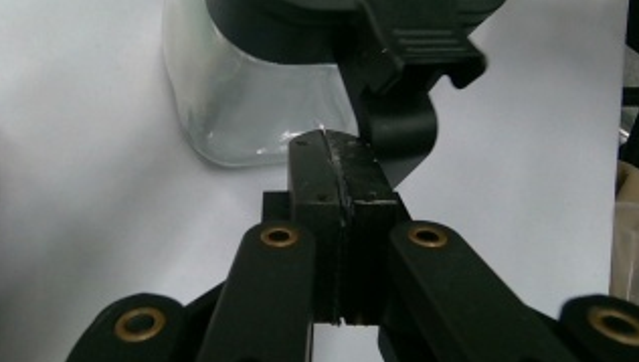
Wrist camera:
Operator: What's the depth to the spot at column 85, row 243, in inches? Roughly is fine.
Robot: Roughly 5 in from the viewpoint.
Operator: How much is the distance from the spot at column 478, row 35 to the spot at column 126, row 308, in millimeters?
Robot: 230 mm or so.
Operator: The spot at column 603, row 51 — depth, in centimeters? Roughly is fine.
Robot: Around 27 cm.
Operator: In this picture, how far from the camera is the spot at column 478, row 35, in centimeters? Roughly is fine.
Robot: Looks like 24 cm.
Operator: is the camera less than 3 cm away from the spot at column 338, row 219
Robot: No.
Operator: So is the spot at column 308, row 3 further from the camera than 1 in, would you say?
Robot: Yes.
